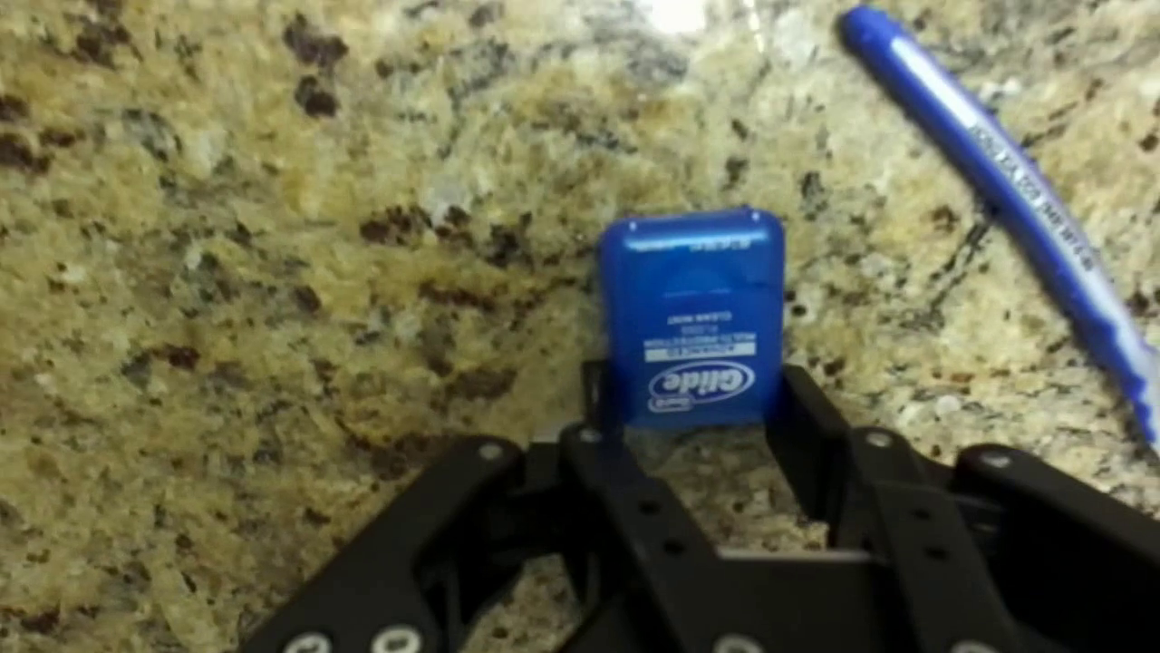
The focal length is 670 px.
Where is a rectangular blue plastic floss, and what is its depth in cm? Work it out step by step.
Position in the image: (694, 303)
Endpoints: (688, 214), (706, 425)
Apparent size = √((706 - 688)² + (425 - 214)²) = 212 px
True size ≈ 5.1 cm
Distance = focal length × true size / apparent size = 670 × 5.1 / 212 = 16.1 cm
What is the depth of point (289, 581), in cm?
19.5
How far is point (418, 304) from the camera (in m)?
0.167
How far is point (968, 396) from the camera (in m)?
0.180
